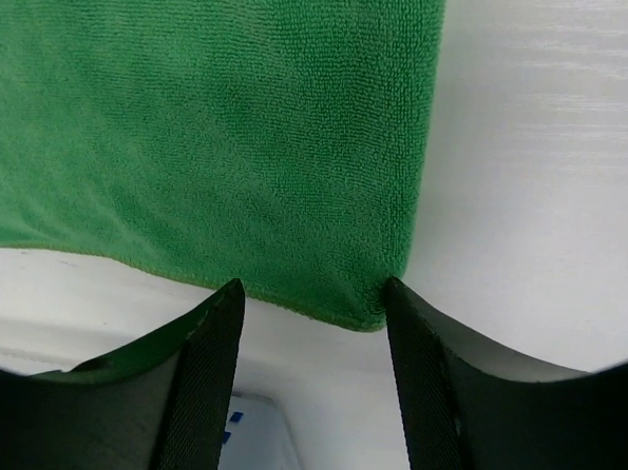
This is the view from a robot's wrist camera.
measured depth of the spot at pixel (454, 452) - 7.6 cm
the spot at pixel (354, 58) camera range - 10.7 cm
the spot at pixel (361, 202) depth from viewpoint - 13.1 cm
